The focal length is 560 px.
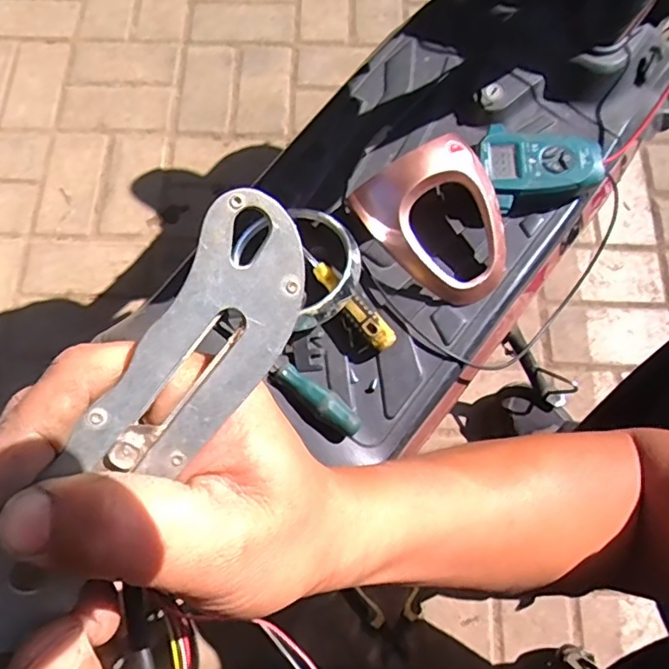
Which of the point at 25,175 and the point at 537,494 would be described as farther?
the point at 25,175

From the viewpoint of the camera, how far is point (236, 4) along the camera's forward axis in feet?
3.35

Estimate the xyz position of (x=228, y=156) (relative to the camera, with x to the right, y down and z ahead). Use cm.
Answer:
(-17.4, -29.4, 92.1)

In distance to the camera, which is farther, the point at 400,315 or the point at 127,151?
the point at 127,151

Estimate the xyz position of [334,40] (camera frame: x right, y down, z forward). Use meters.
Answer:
(0.001, -0.514, 0.974)

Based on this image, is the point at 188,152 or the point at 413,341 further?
the point at 188,152

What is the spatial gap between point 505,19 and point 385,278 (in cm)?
27.4

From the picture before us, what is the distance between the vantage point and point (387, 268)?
19.55 inches

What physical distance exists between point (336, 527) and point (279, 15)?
1049mm

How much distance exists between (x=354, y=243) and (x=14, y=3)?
95.3cm

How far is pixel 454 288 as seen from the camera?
18.77 inches

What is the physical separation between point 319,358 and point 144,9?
34.56 inches

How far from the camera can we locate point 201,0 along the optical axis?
3.334ft

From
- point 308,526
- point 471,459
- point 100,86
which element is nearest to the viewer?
point 308,526

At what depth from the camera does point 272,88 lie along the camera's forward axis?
950mm

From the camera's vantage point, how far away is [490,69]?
52.7 centimetres

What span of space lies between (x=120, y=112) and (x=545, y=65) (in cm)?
71.5

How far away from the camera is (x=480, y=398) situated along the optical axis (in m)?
0.81

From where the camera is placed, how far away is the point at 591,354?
2.687ft

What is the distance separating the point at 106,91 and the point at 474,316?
806 millimetres

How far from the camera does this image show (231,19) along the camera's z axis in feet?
3.31

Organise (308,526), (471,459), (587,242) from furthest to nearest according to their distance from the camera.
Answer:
1. (587,242)
2. (471,459)
3. (308,526)

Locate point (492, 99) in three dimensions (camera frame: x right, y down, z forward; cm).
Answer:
(14.7, -21.9, 51.8)
